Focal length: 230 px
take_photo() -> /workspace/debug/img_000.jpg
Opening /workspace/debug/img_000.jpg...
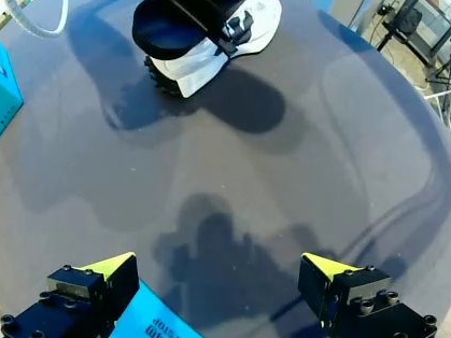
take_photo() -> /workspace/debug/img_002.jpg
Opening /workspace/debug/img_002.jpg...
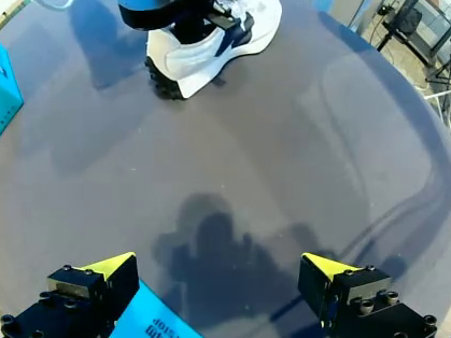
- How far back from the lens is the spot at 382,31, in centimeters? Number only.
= 148.6
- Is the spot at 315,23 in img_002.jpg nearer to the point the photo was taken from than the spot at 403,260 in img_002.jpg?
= no
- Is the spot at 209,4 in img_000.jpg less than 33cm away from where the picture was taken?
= yes
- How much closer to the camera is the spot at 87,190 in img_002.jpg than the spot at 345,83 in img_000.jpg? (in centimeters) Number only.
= 6.1
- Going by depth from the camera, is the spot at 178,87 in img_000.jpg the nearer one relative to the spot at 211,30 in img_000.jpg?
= no
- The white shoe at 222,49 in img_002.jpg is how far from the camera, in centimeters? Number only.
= 30.2
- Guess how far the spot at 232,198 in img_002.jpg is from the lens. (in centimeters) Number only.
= 29.6
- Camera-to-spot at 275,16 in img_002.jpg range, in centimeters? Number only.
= 33.5
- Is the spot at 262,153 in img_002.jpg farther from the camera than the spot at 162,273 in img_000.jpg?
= yes
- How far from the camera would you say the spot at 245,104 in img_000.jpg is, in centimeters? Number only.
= 33.3
